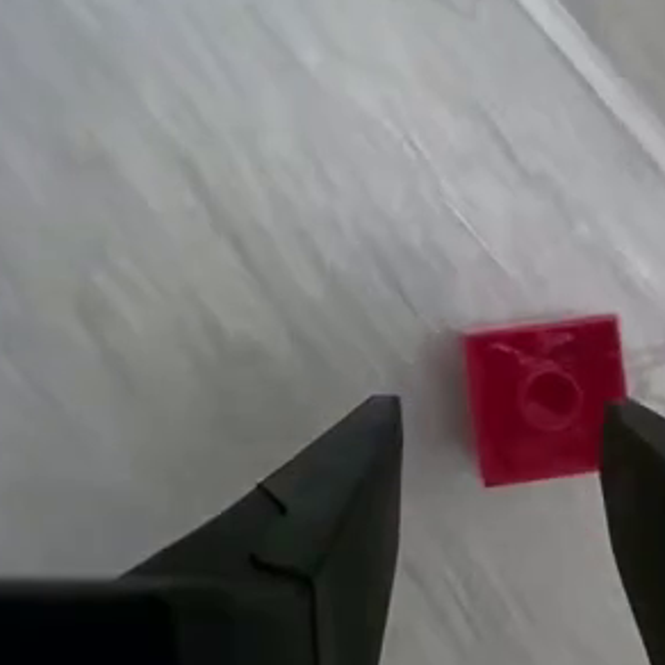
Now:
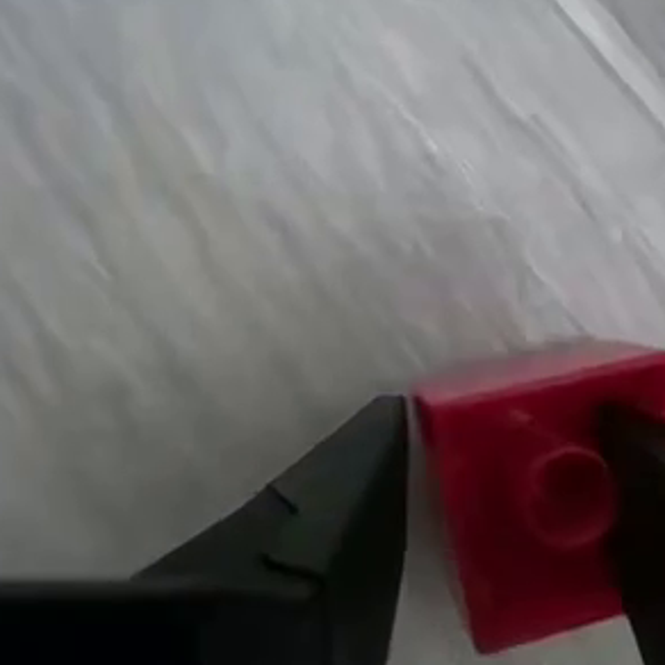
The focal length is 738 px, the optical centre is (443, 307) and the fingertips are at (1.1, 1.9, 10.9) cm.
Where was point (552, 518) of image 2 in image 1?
[540, 412]
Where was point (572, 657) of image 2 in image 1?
[557, 505]
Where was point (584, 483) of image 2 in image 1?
[563, 394]
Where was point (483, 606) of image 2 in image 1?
[489, 457]
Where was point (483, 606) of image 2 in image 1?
[489, 457]
